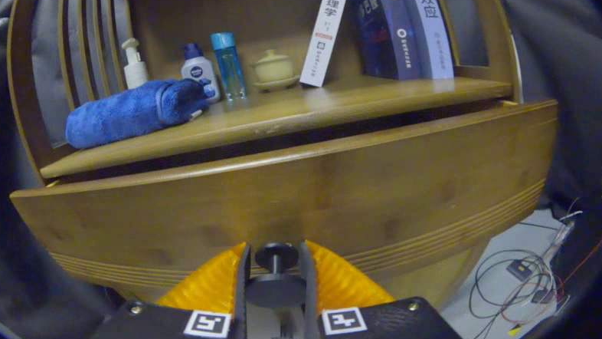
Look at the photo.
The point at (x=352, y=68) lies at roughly 18.5 inches from the camera.
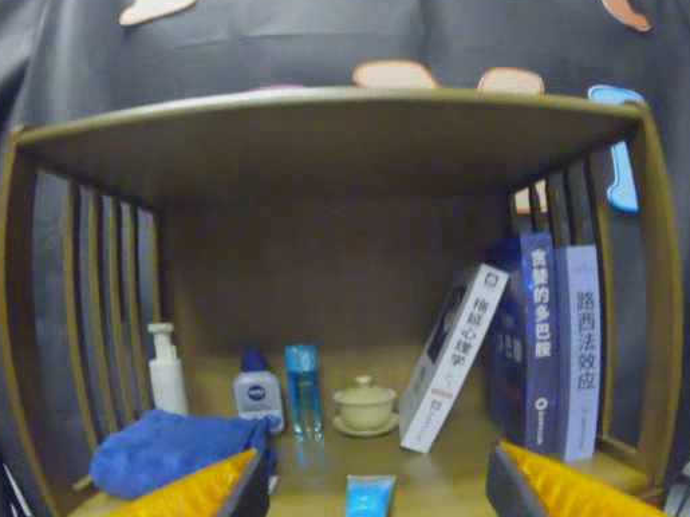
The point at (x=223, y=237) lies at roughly 24.9 inches from the camera.
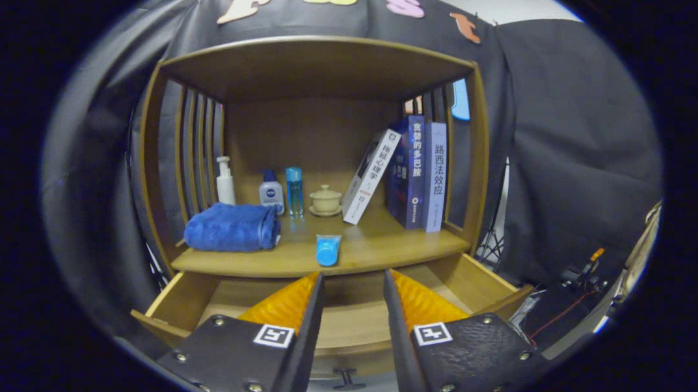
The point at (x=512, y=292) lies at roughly 7.8 inches from the camera.
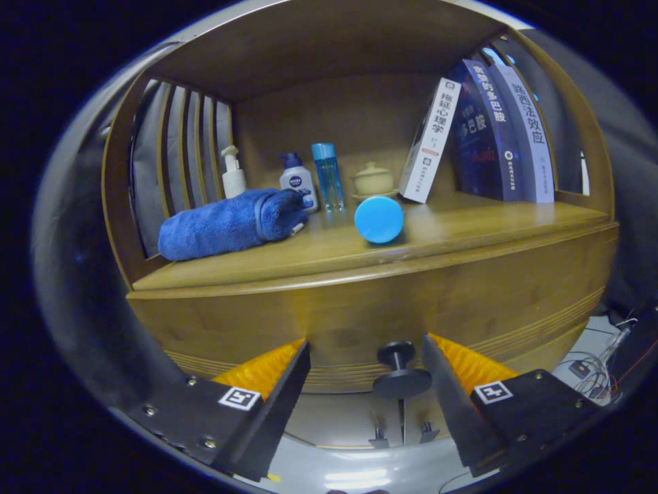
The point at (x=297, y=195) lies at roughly 11.7 inches from the camera.
